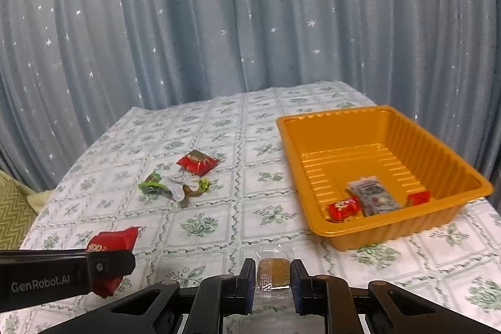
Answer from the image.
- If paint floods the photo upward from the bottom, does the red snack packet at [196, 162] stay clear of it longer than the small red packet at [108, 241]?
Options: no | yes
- yes
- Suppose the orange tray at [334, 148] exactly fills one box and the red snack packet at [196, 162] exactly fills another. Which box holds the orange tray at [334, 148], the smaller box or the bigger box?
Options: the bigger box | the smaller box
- the bigger box
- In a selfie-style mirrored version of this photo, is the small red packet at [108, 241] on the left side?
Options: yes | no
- no
